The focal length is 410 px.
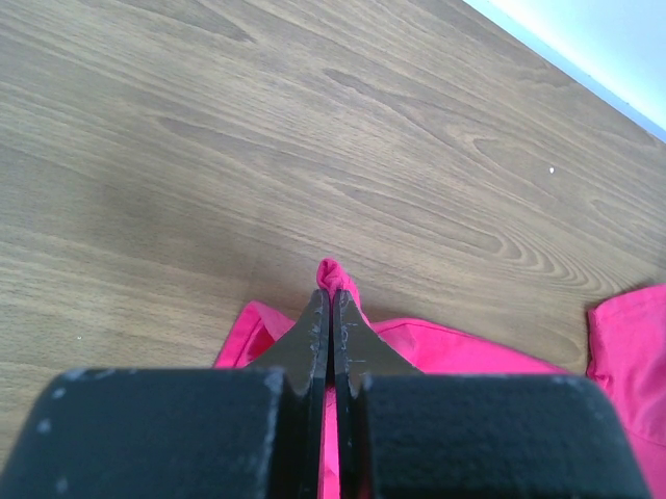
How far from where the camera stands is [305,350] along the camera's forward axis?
9.0 centimetres

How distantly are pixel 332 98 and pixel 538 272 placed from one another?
0.231 metres

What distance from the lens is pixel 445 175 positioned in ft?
1.044

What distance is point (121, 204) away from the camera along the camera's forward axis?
8.95 inches

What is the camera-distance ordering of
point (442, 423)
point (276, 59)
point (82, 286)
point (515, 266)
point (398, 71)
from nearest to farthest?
point (442, 423), point (82, 286), point (276, 59), point (398, 71), point (515, 266)

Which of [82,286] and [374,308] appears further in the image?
[374,308]

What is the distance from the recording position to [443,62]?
0.323m

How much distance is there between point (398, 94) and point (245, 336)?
206 mm

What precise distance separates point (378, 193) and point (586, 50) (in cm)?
27.8

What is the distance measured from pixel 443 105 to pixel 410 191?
0.257 feet

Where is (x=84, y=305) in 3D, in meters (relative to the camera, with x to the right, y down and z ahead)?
(-0.136, 0.032, 0.218)

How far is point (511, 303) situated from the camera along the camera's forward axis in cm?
33.9

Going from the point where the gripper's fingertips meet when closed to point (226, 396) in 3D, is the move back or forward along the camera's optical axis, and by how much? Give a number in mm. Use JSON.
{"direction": "back", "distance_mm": 116}

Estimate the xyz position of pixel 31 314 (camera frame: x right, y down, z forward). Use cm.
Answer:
(-15.7, 3.5, 20.8)

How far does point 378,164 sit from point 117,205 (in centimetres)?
17.2

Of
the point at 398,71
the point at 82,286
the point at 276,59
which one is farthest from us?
the point at 398,71

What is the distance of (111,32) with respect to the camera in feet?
0.754

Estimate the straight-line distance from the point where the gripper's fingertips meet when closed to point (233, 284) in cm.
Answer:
11.7

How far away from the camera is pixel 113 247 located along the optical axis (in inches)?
8.85

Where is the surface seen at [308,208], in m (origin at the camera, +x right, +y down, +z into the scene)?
(-0.018, -0.026, 0.272)

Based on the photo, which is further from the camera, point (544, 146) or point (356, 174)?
point (544, 146)

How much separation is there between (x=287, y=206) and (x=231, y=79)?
0.087 m

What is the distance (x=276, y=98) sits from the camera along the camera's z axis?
0.267m

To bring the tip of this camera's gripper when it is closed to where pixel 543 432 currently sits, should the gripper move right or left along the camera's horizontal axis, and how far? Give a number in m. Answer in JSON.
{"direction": "right", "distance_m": 0.018}

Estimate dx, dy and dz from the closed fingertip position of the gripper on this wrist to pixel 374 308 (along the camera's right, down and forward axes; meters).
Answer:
(0.029, 0.025, 0.138)

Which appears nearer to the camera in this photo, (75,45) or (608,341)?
(75,45)

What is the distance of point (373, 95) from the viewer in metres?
0.296
